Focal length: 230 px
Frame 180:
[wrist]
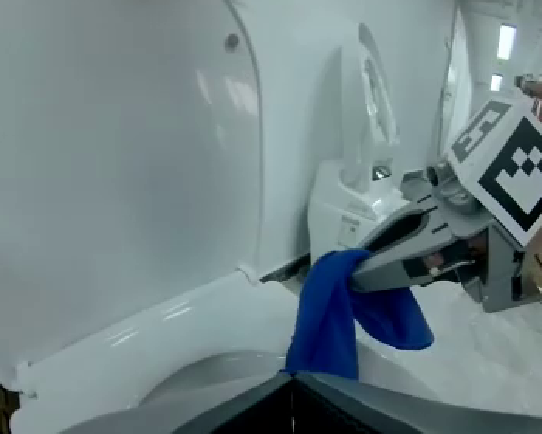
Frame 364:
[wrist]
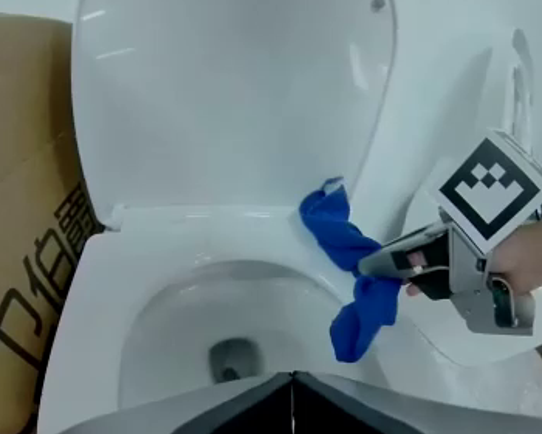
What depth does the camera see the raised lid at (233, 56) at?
Estimated at 24.0 centimetres.
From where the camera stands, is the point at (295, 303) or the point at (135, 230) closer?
It looks like the point at (135, 230) is nearer.
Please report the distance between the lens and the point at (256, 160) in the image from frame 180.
Maybe 30.3 centimetres.
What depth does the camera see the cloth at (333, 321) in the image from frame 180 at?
It's roughly 17.2 centimetres from the lens.
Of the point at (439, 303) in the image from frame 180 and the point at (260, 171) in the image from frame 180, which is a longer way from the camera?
The point at (439, 303) in the image from frame 180 is the more distant one.
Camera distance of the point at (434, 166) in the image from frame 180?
Somewhere near 16.6 centimetres.
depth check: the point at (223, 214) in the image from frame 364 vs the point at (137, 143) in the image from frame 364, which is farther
The point at (223, 214) in the image from frame 364, I'd say.
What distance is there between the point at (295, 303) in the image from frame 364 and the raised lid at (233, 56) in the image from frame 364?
It's about 34.1 centimetres.
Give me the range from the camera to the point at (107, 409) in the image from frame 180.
Estimated at 14.5 centimetres.
